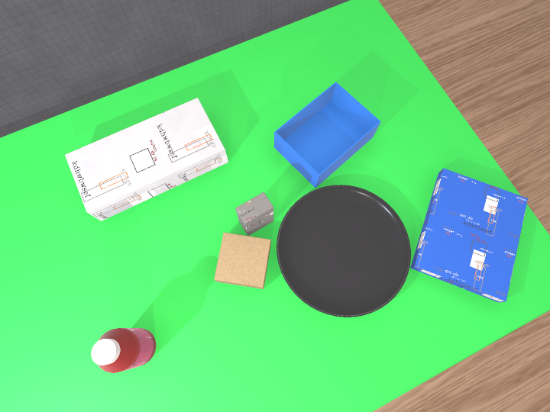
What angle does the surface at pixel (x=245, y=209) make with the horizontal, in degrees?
0 degrees

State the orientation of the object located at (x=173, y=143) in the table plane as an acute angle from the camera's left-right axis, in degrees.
27 degrees

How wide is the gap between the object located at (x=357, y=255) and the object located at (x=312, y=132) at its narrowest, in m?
0.009 m

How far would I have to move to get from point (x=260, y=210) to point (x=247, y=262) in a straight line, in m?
0.087 m

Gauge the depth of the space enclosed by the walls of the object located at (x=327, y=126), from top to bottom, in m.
0.054 m

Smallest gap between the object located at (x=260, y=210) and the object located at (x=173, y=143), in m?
0.106 m

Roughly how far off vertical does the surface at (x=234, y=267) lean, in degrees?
90 degrees

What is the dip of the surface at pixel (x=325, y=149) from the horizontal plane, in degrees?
0 degrees

